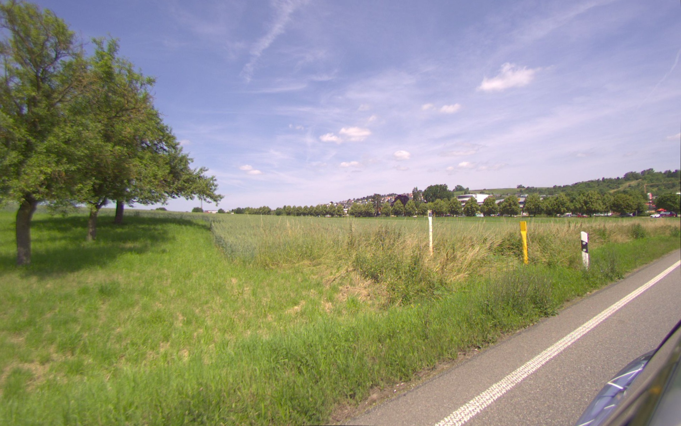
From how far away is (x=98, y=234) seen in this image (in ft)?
50.7

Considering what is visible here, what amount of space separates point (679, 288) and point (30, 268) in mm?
14012

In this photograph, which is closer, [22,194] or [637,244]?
[22,194]

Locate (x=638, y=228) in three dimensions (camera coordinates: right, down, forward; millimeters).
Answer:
(14690, 894, 17115)

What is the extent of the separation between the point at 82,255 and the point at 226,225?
28.1ft

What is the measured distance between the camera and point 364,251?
815 cm

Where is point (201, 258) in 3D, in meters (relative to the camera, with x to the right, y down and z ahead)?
(-4.04, 1.44, 10.58)

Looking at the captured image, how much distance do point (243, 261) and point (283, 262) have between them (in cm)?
130

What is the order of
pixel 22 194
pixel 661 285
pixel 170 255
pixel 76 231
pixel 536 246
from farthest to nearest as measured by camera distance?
pixel 76 231
pixel 170 255
pixel 536 246
pixel 22 194
pixel 661 285

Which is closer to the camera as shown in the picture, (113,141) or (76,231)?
(113,141)

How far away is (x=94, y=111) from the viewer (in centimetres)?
971

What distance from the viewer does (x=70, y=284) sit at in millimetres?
7336

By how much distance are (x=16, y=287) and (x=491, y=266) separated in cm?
965

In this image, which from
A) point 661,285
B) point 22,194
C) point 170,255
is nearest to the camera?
point 661,285

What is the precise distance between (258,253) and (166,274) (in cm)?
224

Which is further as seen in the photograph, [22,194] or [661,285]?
[22,194]

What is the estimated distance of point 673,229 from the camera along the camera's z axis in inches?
860

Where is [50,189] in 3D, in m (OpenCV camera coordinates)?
(-6.55, -0.43, 8.09)

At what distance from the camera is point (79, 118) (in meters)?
9.18

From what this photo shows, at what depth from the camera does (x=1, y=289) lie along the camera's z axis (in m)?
6.72

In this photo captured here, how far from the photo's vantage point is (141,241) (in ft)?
46.2

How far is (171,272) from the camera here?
8439 millimetres

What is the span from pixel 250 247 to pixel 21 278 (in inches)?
194
